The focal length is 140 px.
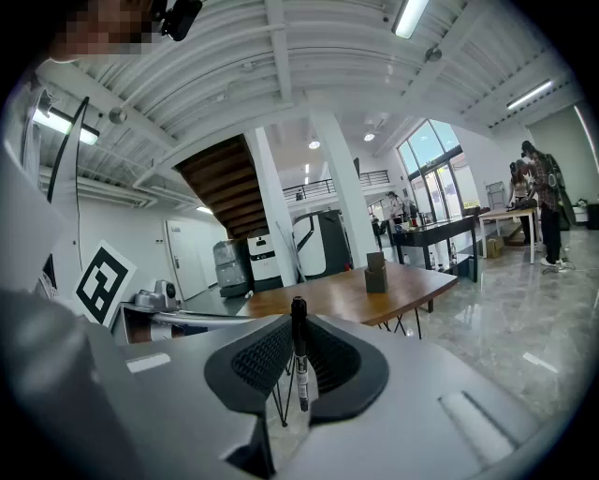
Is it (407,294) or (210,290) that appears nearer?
(407,294)

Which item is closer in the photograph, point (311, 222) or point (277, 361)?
point (277, 361)

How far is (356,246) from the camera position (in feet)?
4.345

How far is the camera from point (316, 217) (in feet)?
5.690

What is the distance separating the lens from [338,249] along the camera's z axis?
1.724 metres

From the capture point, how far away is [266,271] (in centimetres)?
219.0

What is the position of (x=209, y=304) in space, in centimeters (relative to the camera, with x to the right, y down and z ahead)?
(-170.6, 118.9, 226.4)

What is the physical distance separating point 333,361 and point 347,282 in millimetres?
717

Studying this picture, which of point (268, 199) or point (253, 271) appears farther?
point (253, 271)

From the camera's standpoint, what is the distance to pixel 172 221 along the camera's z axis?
2.724 meters

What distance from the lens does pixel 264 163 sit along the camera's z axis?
158.6 cm

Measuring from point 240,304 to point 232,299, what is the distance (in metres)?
0.410

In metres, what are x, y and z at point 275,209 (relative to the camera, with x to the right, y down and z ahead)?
(-0.287, -0.368, 1.627)

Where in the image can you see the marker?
(299,367)

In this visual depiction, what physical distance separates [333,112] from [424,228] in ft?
5.259

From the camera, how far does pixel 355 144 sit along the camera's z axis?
5.603 m

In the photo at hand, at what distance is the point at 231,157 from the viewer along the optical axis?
1.953 metres

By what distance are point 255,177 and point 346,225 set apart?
182.7 centimetres
